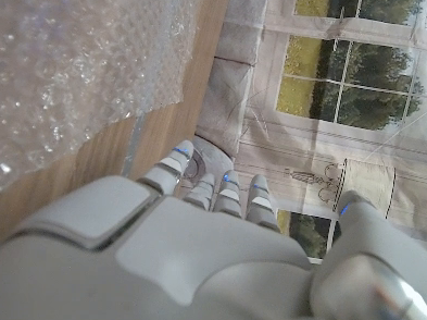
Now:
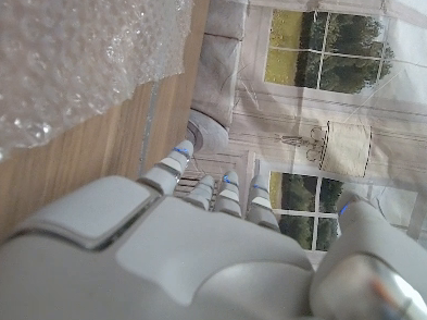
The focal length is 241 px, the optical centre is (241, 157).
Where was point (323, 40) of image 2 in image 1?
[343, 71]
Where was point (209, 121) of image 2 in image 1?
[213, 149]
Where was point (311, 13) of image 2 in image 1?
[331, 41]
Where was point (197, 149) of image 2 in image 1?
[198, 179]
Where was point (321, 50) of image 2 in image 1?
[340, 81]
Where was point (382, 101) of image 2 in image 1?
[409, 141]
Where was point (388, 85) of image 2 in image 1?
[416, 123]
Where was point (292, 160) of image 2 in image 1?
[303, 198]
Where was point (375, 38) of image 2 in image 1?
[402, 71]
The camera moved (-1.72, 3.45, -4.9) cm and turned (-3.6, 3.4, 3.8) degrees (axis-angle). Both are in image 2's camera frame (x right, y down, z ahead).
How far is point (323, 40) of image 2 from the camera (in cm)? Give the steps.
Same point in image 1: (343, 71)
Lens distortion: small, but non-square pixels can throw off triangulation
Depth by eye ≈ 54.2 cm
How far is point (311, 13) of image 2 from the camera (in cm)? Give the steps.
Same point in image 1: (331, 41)
Lens distortion: small, but non-square pixels can throw off triangulation
Depth by eye ≈ 53.9 cm
